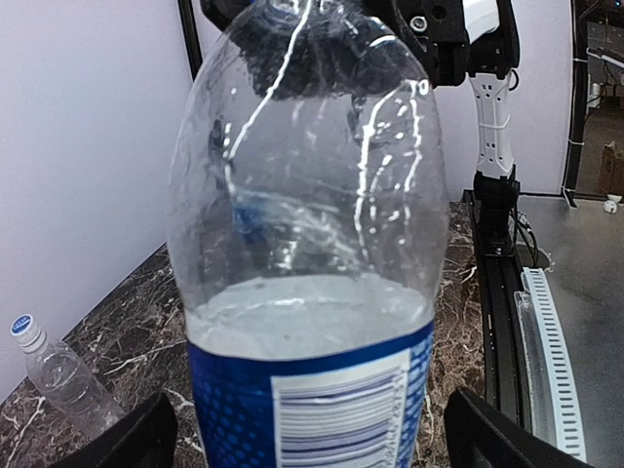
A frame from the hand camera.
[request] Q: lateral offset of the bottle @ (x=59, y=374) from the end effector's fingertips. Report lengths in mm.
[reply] 244 mm left, roughly.
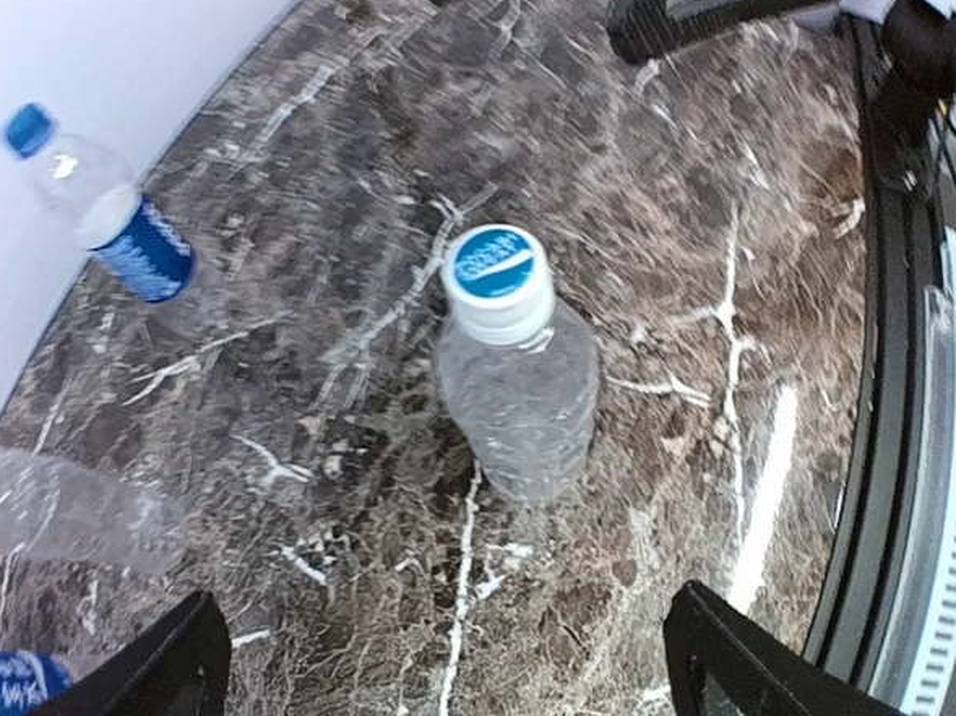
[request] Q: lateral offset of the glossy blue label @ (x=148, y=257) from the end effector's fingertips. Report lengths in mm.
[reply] 198 mm left, roughly.
